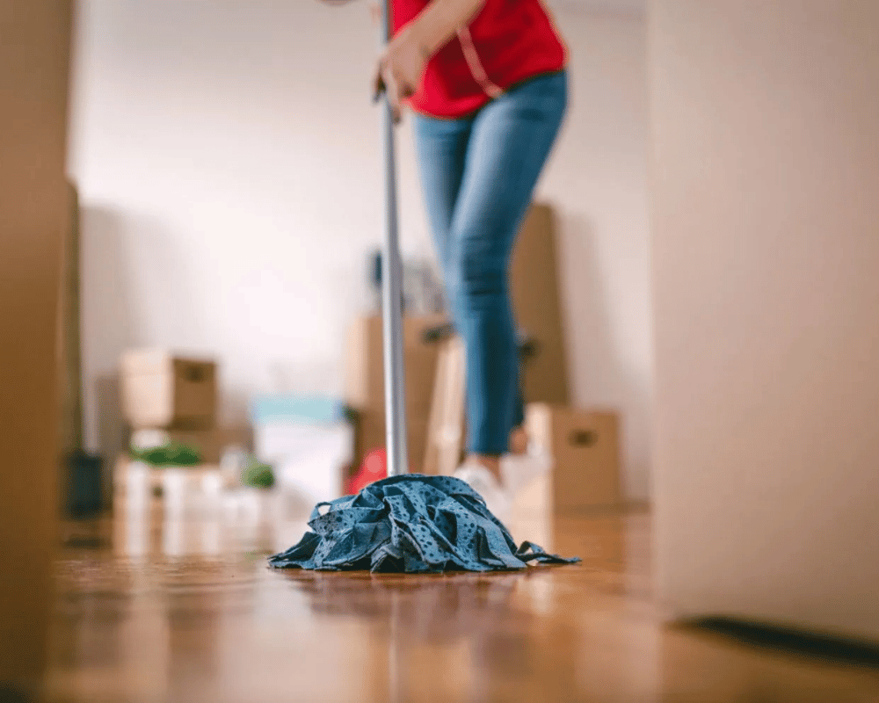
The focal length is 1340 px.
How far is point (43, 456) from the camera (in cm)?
160.7
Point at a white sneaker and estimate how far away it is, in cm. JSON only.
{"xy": [486, 488], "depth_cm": 287.6}
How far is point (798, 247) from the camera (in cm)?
167.6
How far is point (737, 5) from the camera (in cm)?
173.9
